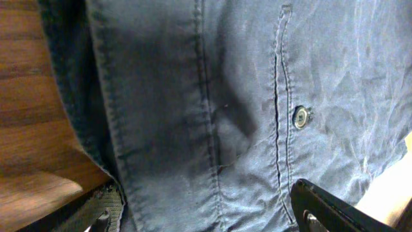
**How far is the blue shorts at [226, 96] from where the fingertips are? Answer in centimetres.**
4.4 cm

